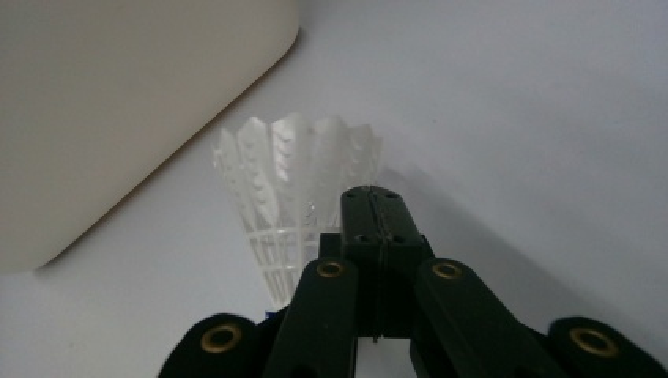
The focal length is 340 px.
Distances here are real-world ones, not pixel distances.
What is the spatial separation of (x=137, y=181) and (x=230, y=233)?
7.6 centimetres

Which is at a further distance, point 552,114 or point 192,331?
point 552,114

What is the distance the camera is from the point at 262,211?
0.398ft

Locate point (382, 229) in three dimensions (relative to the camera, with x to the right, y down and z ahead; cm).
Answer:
(1.2, 1.0, 8.4)

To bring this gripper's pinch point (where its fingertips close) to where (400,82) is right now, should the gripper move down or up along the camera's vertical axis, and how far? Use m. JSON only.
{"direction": "up", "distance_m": 0.058}

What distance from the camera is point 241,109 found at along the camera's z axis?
20.6 centimetres

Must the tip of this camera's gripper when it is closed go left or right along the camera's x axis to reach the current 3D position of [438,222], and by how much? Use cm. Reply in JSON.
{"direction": "right", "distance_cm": 3.0}

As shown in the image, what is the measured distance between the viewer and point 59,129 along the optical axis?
15.6 cm

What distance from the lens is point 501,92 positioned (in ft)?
0.46

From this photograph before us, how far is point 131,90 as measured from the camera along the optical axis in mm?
164

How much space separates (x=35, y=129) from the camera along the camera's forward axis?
15.1 centimetres

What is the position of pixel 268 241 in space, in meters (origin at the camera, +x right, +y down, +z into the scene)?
(-0.024, 0.019, 0.126)

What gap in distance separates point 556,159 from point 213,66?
0.16 m

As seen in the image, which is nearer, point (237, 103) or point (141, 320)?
point (141, 320)

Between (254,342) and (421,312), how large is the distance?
34 mm

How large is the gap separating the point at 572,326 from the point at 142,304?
17.5 cm

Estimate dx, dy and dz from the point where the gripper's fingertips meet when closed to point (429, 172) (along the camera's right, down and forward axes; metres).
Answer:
(0.030, -0.013, 0.025)

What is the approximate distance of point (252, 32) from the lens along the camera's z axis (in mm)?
182

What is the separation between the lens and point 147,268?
17.6 cm

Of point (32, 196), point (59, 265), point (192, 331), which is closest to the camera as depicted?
point (192, 331)

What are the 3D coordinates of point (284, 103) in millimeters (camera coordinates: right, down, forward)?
(-28, -48, 193)

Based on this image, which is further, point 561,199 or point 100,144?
point 100,144

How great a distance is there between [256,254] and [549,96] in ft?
0.42

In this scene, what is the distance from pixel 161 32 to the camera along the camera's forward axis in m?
0.16

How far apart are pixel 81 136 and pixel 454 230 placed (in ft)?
0.57

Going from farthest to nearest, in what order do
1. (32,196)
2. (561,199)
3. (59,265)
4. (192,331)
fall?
(59,265), (32,196), (561,199), (192,331)

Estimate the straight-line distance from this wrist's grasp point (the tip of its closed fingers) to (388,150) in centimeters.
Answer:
4.7
